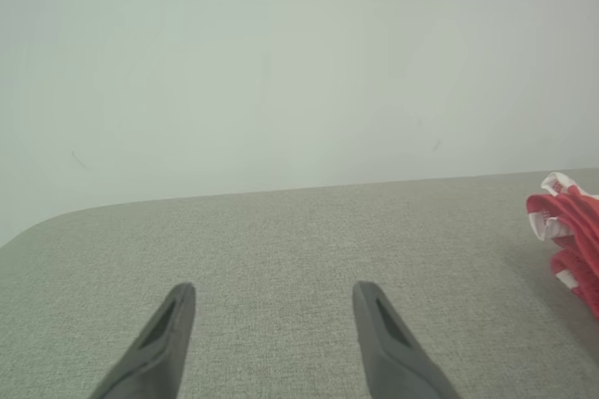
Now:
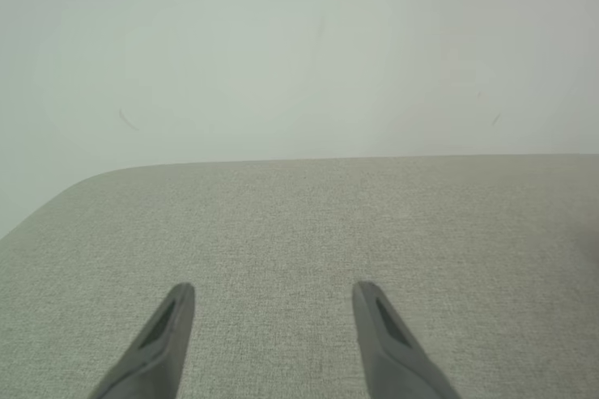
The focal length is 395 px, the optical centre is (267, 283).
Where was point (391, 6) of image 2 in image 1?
[329, 46]
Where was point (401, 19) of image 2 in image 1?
[339, 57]
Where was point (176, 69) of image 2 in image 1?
[128, 110]
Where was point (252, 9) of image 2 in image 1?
[198, 52]
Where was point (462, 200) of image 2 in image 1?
[402, 225]
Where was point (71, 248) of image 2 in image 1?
[24, 295]
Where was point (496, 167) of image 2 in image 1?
[433, 192]
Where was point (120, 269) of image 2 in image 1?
[73, 315]
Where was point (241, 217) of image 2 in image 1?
[193, 254]
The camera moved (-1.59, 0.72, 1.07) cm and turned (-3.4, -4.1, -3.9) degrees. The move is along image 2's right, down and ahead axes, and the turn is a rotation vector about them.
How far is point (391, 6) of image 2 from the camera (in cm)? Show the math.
Match in image 1: (329, 46)
Lens distortion: too large to triangulate
Depth ≈ 53.1 cm
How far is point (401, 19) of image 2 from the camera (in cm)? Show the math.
Match in image 1: (339, 57)
Lens distortion: too large to triangulate
Depth ≈ 53.8 cm
